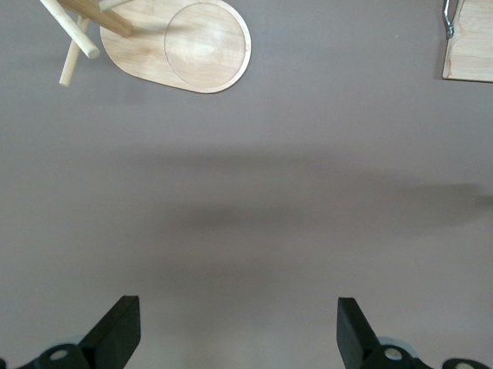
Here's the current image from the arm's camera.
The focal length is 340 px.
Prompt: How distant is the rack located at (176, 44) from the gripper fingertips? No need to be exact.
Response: Roughly 43 cm.

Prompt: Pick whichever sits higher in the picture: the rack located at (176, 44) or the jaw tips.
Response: The rack located at (176, 44).

